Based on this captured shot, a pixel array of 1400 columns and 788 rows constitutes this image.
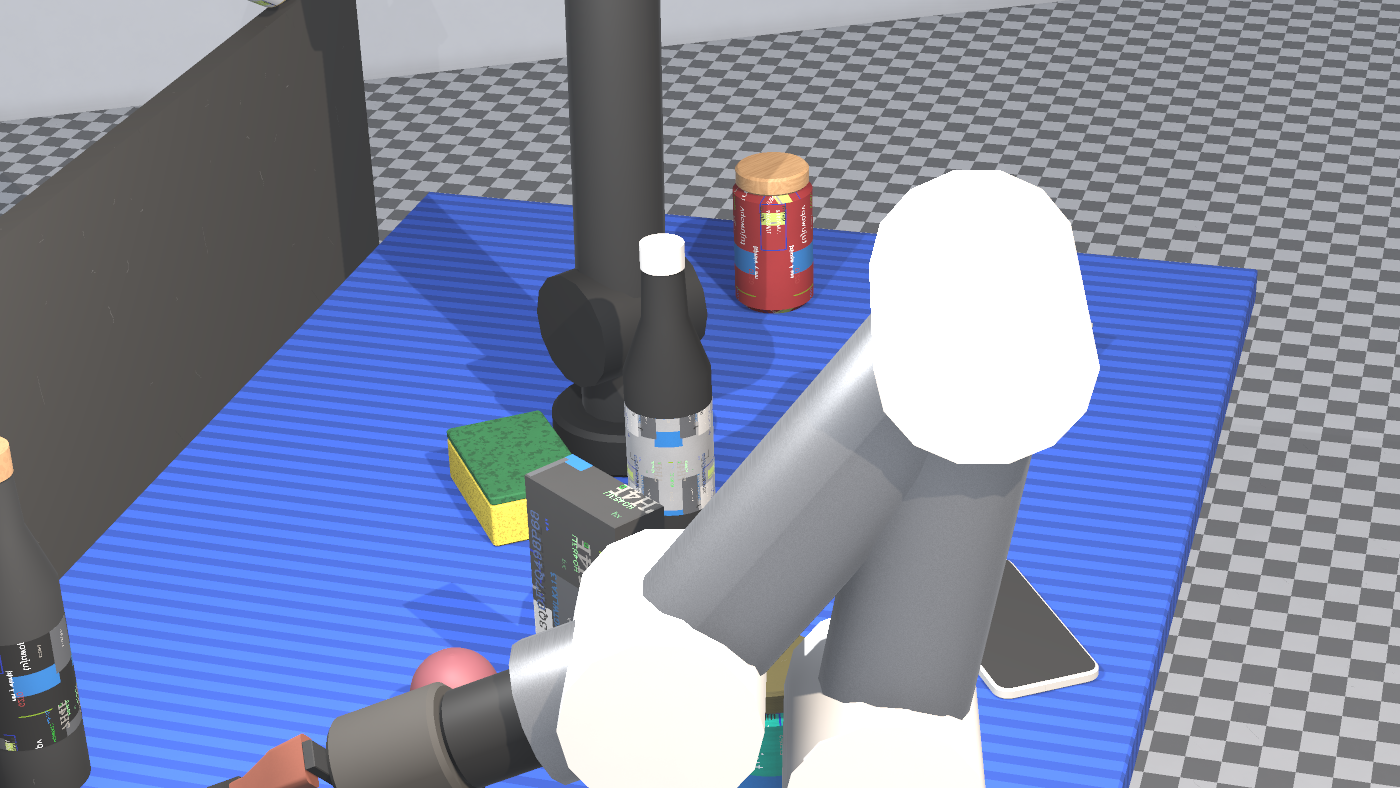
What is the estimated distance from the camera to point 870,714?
51.50 inches

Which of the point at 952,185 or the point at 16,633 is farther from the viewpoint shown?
the point at 16,633

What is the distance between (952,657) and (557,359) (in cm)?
69.0

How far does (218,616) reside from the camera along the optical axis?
1.785 meters

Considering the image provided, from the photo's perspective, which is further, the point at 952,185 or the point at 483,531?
the point at 483,531

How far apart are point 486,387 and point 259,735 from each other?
476 mm

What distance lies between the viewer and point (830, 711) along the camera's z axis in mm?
1324

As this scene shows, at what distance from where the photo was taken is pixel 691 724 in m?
1.301

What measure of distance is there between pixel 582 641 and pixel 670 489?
480mm

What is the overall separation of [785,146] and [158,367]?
2.934 metres

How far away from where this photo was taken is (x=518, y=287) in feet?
7.308

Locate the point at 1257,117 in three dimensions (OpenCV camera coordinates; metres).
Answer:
(1.047, -0.519, 4.966)

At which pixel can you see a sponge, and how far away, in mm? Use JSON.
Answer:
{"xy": [501, 469], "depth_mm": 1870}

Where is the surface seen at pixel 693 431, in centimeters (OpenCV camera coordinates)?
(-0.4, 2.5, 178.1)

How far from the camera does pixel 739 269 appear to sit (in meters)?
2.162

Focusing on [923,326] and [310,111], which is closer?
[923,326]

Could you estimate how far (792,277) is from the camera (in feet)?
7.053

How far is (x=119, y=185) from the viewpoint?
6.494 ft

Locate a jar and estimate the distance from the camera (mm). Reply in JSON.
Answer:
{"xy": [773, 232], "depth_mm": 2128}
